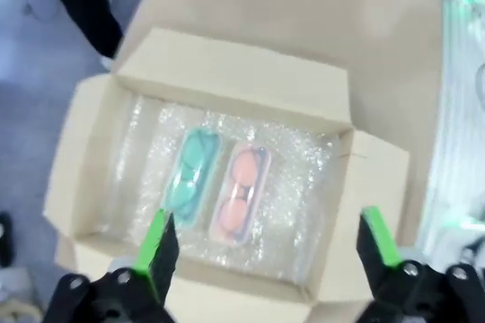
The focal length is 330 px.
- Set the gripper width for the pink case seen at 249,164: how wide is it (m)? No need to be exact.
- ~0.06 m
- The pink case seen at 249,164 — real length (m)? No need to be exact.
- ~0.16 m
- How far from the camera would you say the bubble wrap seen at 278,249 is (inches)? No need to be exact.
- ~19 in
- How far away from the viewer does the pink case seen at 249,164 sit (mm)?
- ~517 mm
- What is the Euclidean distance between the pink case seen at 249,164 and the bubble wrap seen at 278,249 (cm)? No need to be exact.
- ~14 cm
